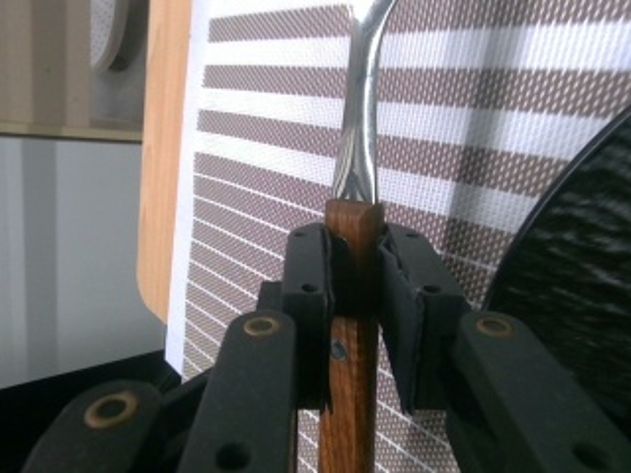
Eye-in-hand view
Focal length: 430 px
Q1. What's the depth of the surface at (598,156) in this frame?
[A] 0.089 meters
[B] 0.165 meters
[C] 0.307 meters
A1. [A] 0.089 meters

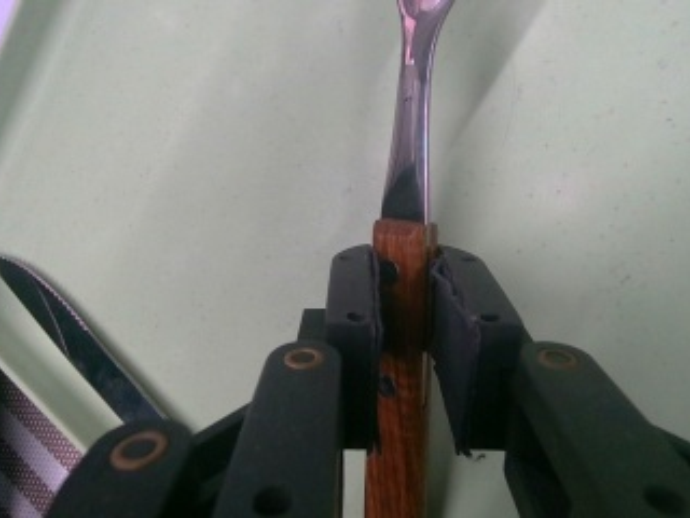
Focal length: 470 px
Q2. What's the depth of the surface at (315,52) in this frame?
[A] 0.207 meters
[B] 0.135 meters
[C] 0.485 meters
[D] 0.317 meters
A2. [B] 0.135 meters

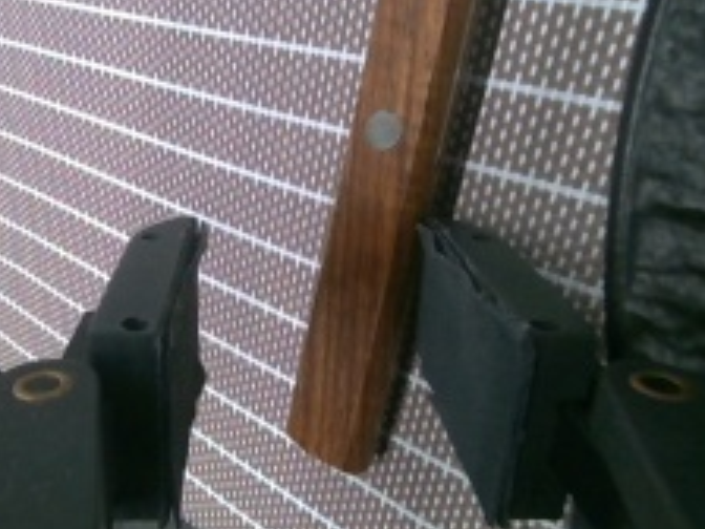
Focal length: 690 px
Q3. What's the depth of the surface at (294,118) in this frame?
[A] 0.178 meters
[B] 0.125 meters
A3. [B] 0.125 meters

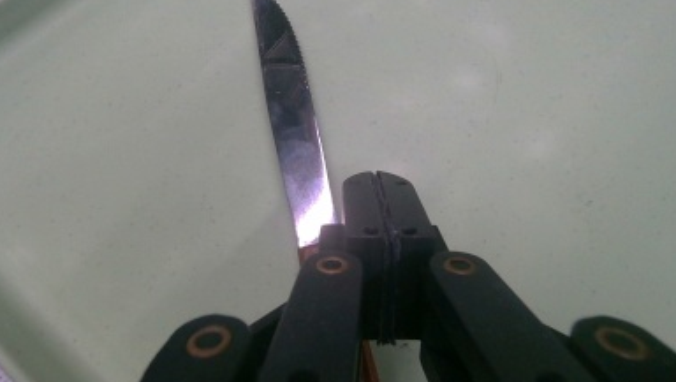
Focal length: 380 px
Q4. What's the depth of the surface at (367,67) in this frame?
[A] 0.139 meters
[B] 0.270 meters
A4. [A] 0.139 meters

